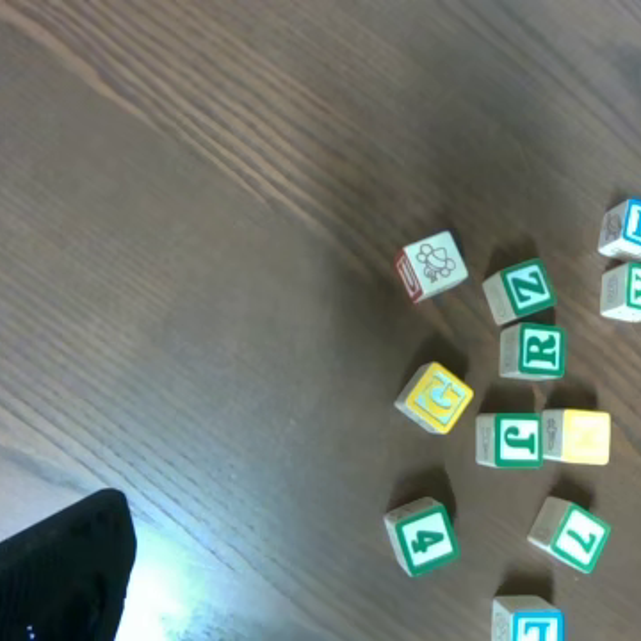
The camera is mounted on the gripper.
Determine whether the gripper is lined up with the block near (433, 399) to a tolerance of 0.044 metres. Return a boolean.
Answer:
False
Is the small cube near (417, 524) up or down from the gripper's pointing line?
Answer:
Down
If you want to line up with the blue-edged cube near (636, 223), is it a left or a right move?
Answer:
Right
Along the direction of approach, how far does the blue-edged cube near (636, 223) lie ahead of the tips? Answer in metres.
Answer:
Around 0.289 metres
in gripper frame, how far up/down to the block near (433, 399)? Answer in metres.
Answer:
0.109 metres down
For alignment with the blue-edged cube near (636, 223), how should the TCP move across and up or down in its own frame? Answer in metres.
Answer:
0.146 metres right, then 0.034 metres down
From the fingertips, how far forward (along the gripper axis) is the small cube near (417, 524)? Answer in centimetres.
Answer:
Around 16.0 centimetres
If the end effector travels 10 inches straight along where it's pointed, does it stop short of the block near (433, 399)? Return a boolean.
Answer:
False
